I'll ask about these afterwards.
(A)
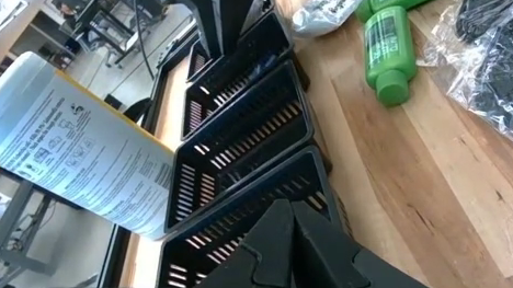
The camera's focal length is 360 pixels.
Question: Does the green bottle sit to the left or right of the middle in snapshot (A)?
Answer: right

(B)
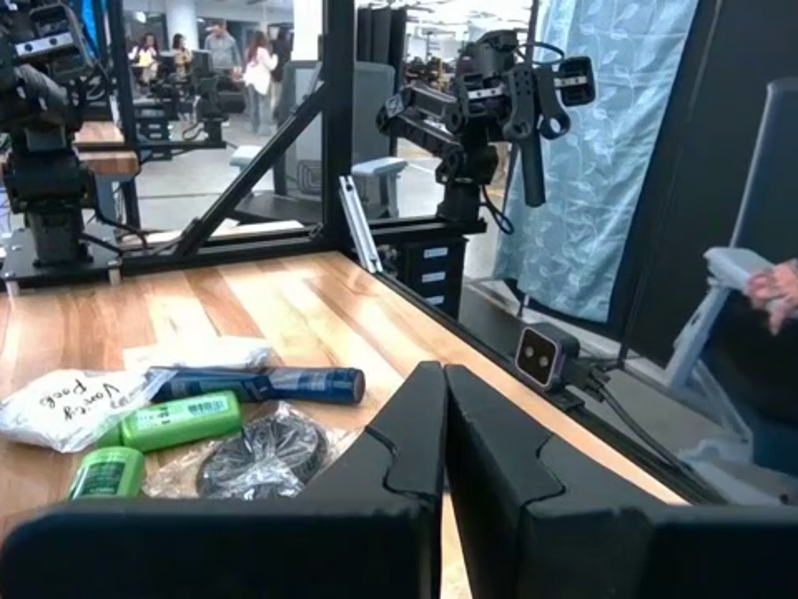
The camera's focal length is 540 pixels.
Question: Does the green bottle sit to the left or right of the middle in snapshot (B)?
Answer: left

